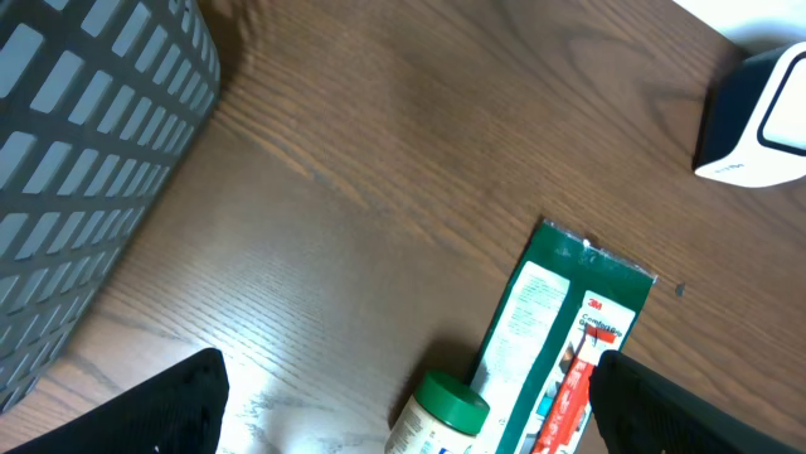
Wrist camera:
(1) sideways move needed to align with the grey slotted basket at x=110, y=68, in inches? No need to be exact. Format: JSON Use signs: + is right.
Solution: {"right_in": -5}
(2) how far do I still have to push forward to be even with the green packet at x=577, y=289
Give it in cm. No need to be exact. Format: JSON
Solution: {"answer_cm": 27}
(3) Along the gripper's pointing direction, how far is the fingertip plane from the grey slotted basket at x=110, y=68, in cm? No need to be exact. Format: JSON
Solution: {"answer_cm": 13}
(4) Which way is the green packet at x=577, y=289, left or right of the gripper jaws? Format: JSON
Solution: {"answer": "right"}
